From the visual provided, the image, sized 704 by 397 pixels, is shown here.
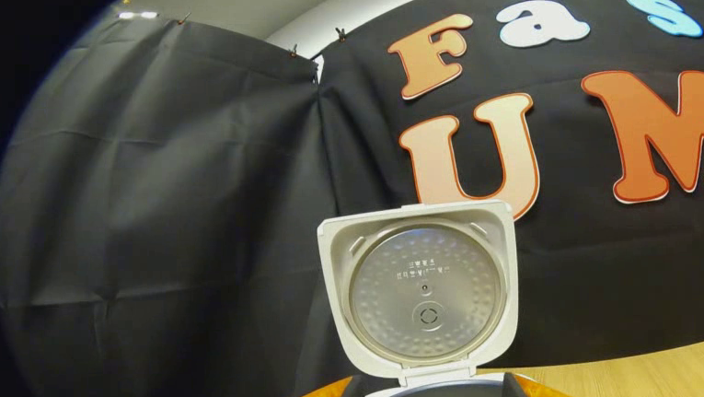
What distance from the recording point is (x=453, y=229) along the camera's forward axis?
13.15 inches

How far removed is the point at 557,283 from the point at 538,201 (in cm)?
19.3

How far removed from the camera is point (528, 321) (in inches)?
19.08

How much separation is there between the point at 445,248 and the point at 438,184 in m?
0.355

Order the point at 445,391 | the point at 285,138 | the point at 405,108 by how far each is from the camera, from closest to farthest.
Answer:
the point at 445,391
the point at 405,108
the point at 285,138

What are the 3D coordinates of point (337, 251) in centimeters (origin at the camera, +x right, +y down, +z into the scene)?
(-1.9, 7.2, 34.9)

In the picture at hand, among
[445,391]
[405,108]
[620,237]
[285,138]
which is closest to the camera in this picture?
[445,391]

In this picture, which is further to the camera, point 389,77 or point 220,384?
point 389,77

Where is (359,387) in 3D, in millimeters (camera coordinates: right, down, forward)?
(-2, 106, 120)

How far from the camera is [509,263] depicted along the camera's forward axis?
1.031ft

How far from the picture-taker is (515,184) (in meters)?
0.521

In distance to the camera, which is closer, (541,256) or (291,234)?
(541,256)

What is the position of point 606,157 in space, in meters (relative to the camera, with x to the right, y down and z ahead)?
(0.450, -0.115, 0.389)

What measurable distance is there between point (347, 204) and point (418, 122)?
341 mm

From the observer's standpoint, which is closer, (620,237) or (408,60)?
(620,237)

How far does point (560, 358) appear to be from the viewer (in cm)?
42.8

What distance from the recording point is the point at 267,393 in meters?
0.532

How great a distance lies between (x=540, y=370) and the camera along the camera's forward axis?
44.3 cm

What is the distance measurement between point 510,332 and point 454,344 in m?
0.079

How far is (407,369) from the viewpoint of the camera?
32.3 cm

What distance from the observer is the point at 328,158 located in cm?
99.7

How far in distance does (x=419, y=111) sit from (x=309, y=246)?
0.502 meters

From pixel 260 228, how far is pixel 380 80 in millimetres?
615
